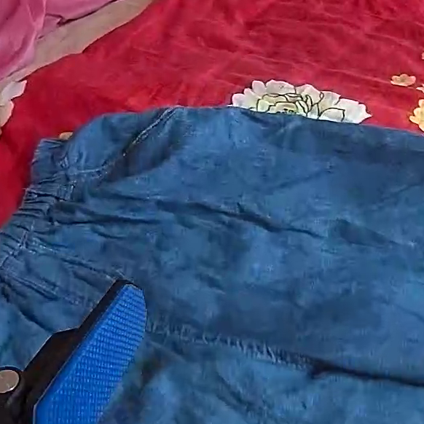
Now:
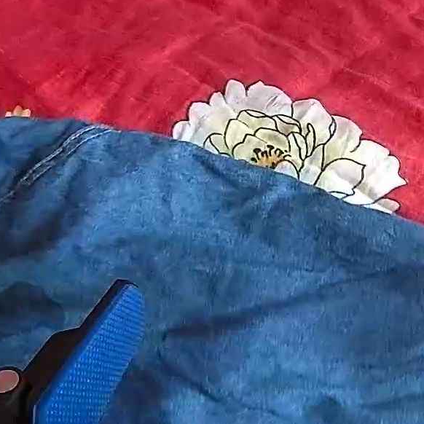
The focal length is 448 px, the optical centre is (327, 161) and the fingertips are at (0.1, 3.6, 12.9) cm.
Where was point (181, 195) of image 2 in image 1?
[238, 132]
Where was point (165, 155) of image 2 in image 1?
[225, 113]
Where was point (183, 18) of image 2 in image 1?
[212, 56]
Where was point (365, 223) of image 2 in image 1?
[347, 128]
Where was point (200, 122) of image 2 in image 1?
[240, 103]
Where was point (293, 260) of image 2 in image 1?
[307, 157]
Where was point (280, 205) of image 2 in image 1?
[296, 129]
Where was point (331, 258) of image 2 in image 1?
[330, 151]
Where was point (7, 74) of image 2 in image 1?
[99, 99]
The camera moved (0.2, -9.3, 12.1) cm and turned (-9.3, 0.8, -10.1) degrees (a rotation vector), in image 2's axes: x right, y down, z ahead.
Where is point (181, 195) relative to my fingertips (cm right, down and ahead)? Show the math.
Match in image 1: (238, 132)
Lens distortion: small
With the camera's turn undone = (238, 132) rotated by (9.3, -0.8, 10.1) degrees = (242, 41)
Disparity in y = 41 - 195 = -154 px
Pixels from centre = 41 - 161 = -120 px
Depth = (focal length * move down - pixels from centre * move ahead) / disparity = (448 * (-9.3) - (-120) * 12.1) / (-154) = (-4166.4 - (-1452)) / (-154) = -2714.4 / (-154) = 17.6 cm
Right of the camera ≈ -6.0 cm
Down from the camera ≈ 1.4 cm
From the fingertips = (right, down, depth) - fingertips = (-6.0, 1.4, 17.6) - (0.1, 3.6, 12.9) = (-6.1, -2.2, 4.7) cm
If I closed now, would that point be between the fingertips? no
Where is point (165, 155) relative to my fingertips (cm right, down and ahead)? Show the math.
Match in image 1: (225, 113)
Lens distortion: small
With the camera's turn undone = (225, 113) rotated by (9.3, -0.8, 10.1) degrees = (232, 19)
Disparity in y = 19 - 155 = -136 px
Pixels from centre = 19 - 161 = -142 px
Depth = (focal length * move down - pixels from centre * move ahead) / disparity = (448 * (-9.3) - (-142) * 12.1) / (-136) = (-4166.4 - (-1718.2)) / (-136) = -2448.2 / (-136) = 18.0 cm
Right of the camera ≈ -6.8 cm
Down from the camera ≈ -0.3 cm
From the fingertips = (right, down, depth) - fingertips = (-6.8, -0.3, 18.0) - (0.1, 3.6, 12.9) = (-6.9, -3.9, 5.1) cm
If I closed now, would that point be between the fingertips? no
